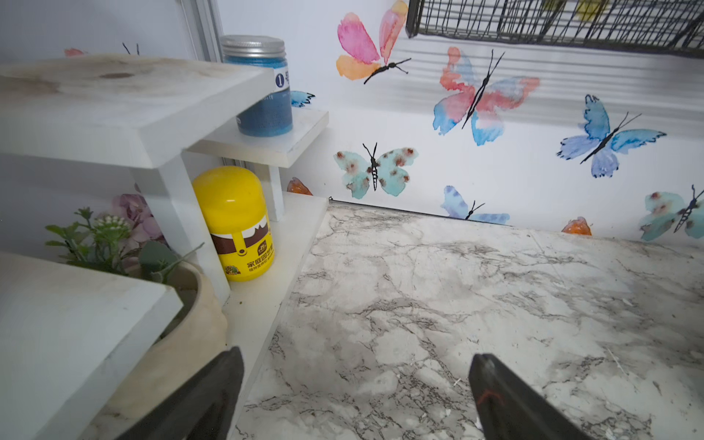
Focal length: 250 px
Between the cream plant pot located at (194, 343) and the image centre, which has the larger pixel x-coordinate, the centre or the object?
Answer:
the centre
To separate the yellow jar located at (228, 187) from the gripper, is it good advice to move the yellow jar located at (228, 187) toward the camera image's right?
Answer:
no
